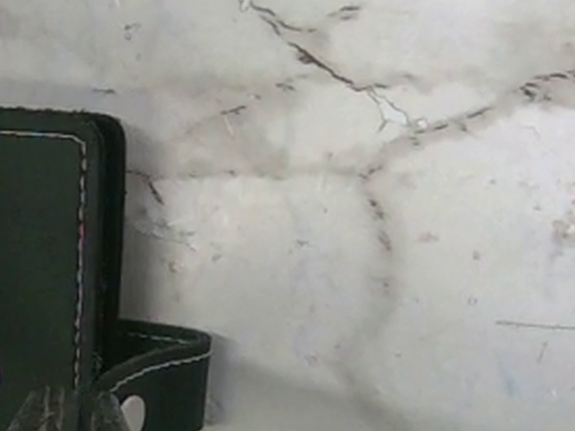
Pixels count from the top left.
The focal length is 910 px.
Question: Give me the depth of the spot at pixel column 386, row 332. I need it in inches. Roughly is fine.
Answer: Approximately 7 inches

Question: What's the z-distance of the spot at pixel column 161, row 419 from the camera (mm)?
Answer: Approximately 170 millimetres

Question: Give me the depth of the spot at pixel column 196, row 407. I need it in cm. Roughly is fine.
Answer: Approximately 18 centimetres

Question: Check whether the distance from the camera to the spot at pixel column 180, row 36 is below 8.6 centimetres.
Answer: Nope

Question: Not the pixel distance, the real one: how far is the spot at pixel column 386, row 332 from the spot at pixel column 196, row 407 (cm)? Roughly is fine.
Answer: Approximately 4 centimetres

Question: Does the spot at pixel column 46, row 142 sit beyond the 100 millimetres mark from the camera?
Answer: Yep

